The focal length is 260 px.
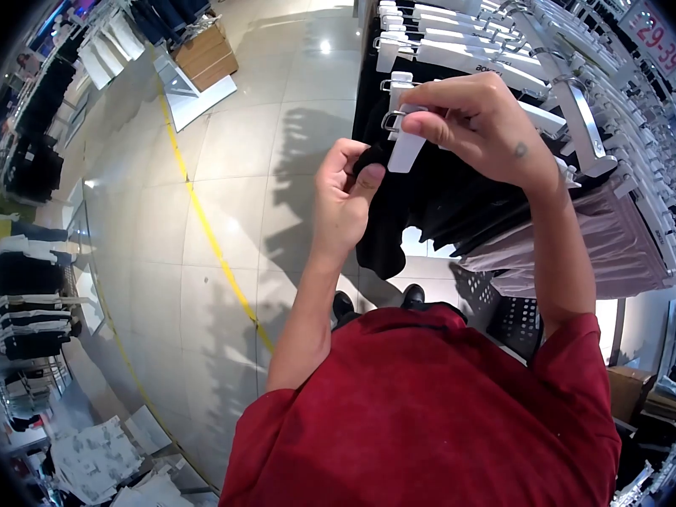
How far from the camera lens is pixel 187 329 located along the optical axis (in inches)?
60.15

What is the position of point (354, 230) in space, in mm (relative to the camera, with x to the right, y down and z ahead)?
(16, -22, 243)

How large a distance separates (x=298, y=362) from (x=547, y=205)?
329 mm

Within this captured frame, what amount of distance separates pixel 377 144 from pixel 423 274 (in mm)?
1339

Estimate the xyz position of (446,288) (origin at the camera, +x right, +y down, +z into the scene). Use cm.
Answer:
(63.9, 20.2, 142.2)

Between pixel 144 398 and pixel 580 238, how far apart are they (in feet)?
8.632

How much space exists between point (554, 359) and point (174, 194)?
212.6 cm

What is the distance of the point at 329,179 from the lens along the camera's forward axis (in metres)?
0.229

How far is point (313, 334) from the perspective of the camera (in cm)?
31.2

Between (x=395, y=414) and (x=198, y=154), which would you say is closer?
(x=395, y=414)

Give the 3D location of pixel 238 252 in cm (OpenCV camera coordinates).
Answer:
(-62.4, -0.5, 154.6)

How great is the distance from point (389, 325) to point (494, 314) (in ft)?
4.167

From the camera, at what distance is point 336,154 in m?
0.221

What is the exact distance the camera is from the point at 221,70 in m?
1.618

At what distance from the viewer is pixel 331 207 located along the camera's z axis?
0.781 feet

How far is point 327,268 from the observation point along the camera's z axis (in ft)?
0.898

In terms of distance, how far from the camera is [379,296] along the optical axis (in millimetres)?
1435

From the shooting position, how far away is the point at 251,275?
1544 millimetres

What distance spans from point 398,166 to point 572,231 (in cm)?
17.5
